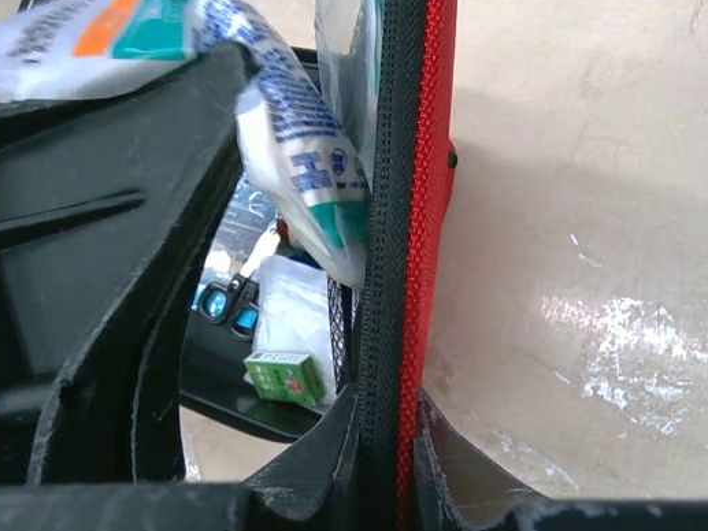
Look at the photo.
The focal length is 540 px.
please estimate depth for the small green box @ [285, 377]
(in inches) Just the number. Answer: 15.1
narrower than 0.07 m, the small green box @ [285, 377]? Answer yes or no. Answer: yes
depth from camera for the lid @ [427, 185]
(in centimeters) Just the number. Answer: 10.3
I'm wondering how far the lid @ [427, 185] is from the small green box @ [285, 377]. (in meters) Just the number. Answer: 0.299
